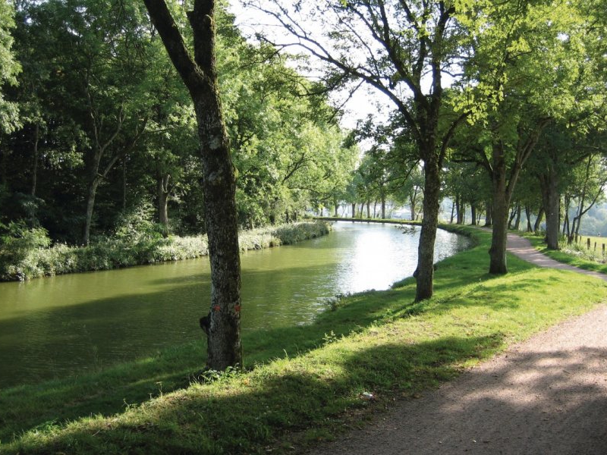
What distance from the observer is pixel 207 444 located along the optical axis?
4.69 metres

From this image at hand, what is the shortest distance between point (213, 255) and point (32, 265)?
19364mm

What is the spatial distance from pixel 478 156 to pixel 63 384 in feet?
51.3

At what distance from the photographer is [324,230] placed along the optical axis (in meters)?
55.5

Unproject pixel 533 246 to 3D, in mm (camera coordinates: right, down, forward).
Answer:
(17002, 1373, 33228)

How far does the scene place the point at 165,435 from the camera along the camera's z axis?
478 cm

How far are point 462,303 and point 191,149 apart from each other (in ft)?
82.9

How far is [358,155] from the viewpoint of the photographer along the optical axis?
77125 mm

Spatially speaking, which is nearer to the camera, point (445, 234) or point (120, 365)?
point (120, 365)

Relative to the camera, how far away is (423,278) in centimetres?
1266

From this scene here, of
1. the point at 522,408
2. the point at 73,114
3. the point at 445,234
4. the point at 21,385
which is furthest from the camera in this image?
the point at 445,234

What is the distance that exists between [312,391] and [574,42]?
1220cm

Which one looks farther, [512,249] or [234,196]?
[512,249]

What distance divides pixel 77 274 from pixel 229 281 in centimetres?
2003

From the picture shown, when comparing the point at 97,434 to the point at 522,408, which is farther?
the point at 522,408

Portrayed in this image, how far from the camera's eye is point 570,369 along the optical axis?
7209 millimetres

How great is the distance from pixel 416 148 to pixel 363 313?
18.4 feet

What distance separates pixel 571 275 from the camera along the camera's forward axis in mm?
16776

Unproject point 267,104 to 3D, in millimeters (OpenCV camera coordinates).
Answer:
(-2509, -8598, 31518)

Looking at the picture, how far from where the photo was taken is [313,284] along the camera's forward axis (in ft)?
68.3

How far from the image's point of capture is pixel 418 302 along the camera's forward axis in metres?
12.6

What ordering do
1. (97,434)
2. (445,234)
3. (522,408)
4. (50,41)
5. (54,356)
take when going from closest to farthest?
(97,434), (522,408), (54,356), (50,41), (445,234)

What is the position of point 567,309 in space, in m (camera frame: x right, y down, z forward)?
(6.74, 2.09, 11.50)
